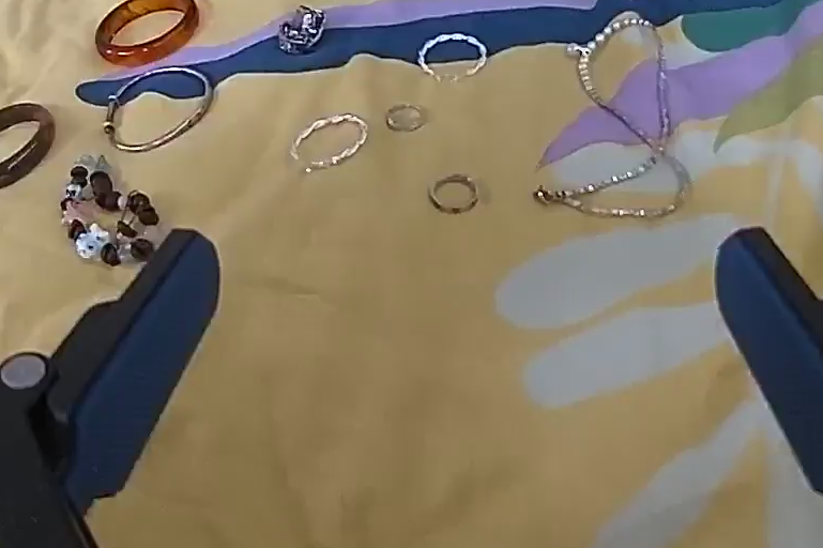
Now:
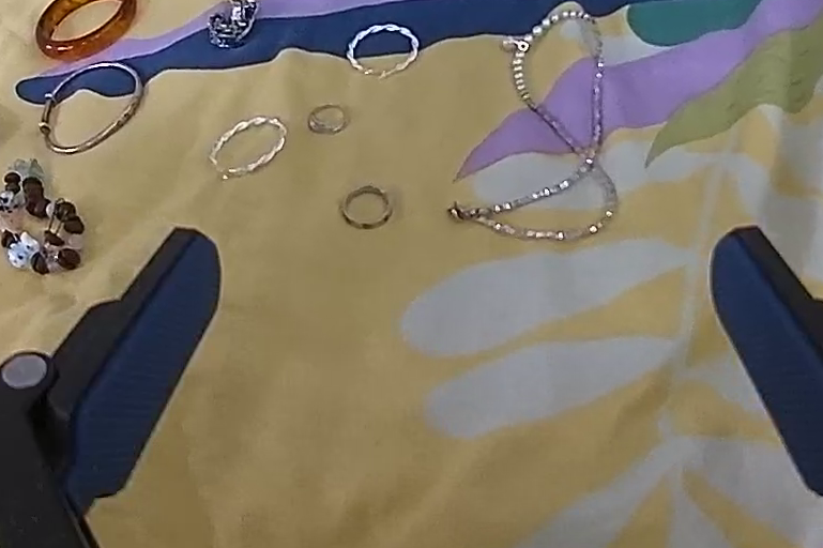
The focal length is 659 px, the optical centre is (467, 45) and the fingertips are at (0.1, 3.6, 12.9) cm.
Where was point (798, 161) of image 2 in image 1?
out of view
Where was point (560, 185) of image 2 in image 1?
[637, 169]
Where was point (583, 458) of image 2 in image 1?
[681, 417]
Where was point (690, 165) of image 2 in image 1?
[754, 150]
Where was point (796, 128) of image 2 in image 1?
out of view
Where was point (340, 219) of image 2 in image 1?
[429, 205]
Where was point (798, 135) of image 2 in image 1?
out of view
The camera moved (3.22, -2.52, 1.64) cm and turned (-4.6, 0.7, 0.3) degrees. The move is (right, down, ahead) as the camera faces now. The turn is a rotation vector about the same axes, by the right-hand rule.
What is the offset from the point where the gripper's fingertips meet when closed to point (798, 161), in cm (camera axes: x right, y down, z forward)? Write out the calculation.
Match in image 1: out of view, so can't triangulate
Depth by eye ≈ 24.5 cm
Right of the camera ≈ 13.7 cm
Down from the camera ≈ 4.8 cm
Offset = (right, down, depth) - fingertips = (13.7, 4.8, 24.5) - (0.1, 3.6, 12.9) = (13.6, 1.2, 11.6) cm
Would the fingertips close on that exact spot? no
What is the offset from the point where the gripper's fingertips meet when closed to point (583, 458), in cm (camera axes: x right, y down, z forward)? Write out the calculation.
Match in image 1: (681, 417)
Lens distortion: too large to triangulate
Depth by eye ≈ 18.0 cm
Right of the camera ≈ 3.7 cm
Down from the camera ≈ 13.4 cm
Offset = (right, down, depth) - fingertips = (3.7, 13.4, 18.0) - (0.1, 3.6, 12.9) = (3.6, 9.8, 5.1) cm
Would the fingertips close on that exact spot? no
